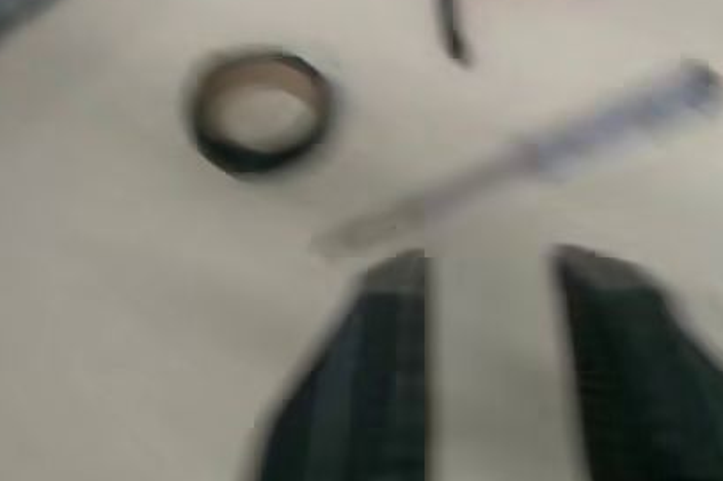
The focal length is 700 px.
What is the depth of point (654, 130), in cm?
21.9
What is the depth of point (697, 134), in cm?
21.8
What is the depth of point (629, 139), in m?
0.217
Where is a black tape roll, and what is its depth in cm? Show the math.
Pixel: (276, 70)
Edges: (189, 112), (331, 112)
Span in pixels = 331 - 189 = 142 px
Actual span ≈ 4.4 cm
Distance from the camera = focal length × actual span / span in pixels = 700 × 4.4 / 142 = 21.7 cm
